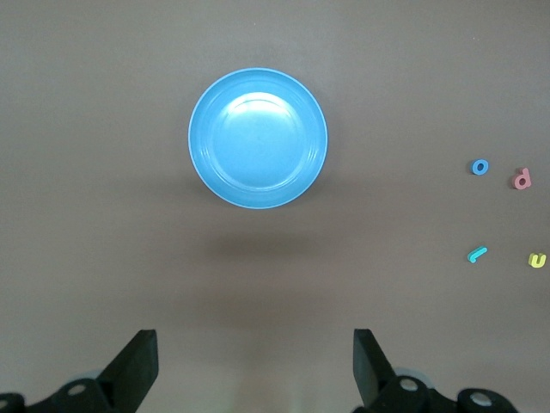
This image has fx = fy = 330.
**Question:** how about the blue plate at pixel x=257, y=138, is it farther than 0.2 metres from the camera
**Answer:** Yes

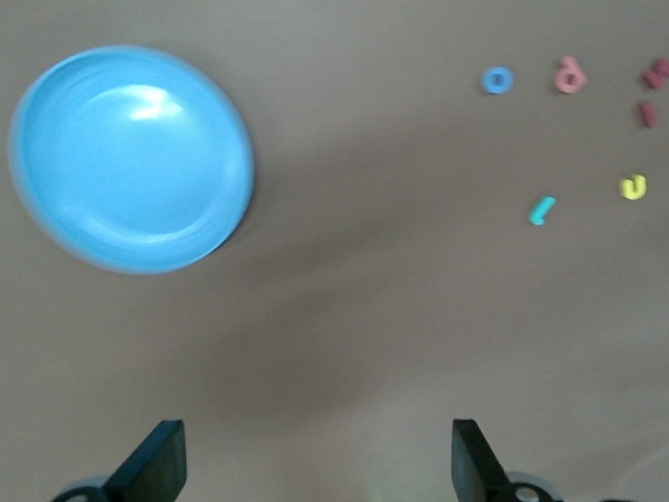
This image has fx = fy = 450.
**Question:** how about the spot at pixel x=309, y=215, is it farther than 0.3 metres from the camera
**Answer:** Yes

